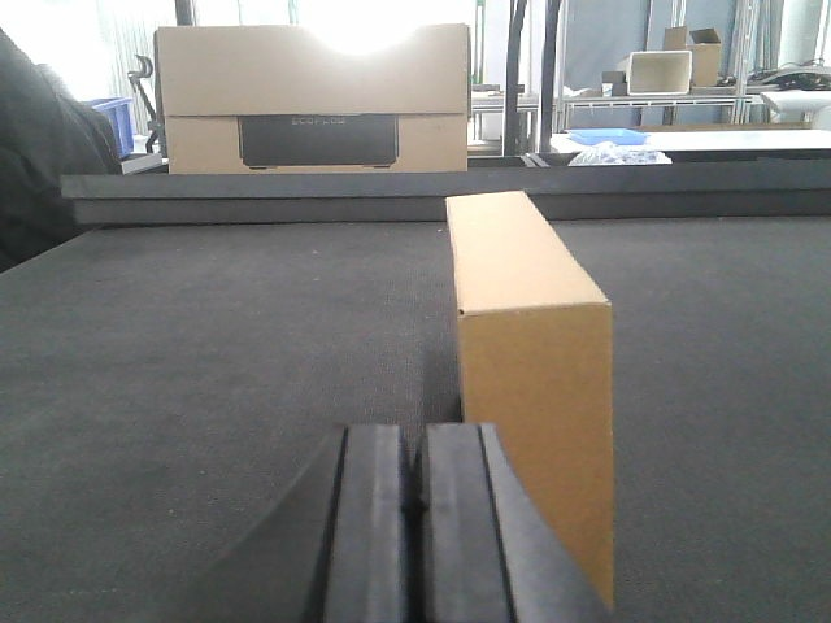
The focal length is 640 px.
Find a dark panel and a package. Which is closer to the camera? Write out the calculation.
Dark panel: at (320, 142), depth ≈ 100.5 cm
Package: at (531, 351), depth ≈ 23.1 cm
Compare the depths: 23.1 < 100.5
Closer to the camera: package
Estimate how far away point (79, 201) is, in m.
1.02
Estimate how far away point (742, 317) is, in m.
0.61
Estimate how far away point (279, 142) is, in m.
1.01
